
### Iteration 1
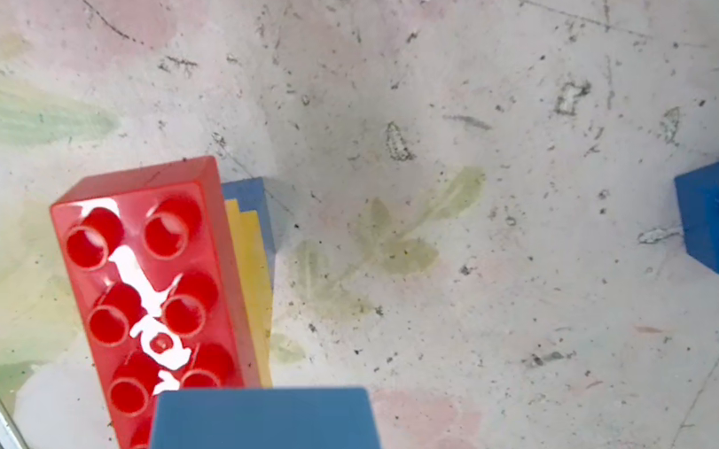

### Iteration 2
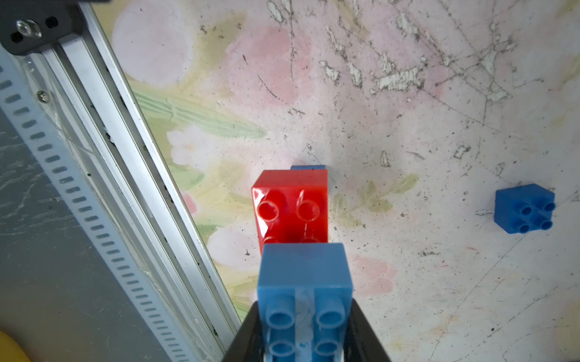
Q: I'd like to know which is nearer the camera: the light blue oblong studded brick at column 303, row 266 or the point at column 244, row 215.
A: The light blue oblong studded brick at column 303, row 266
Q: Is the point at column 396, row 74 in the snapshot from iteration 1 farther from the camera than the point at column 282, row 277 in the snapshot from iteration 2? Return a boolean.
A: True
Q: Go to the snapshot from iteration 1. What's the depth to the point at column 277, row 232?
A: Approx. 24 cm
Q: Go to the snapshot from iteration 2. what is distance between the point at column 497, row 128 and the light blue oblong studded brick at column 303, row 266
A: Approx. 20 cm
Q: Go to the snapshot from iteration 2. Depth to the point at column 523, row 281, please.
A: Approx. 23 cm
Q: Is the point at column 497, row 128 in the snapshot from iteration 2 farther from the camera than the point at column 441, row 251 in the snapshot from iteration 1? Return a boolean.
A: False
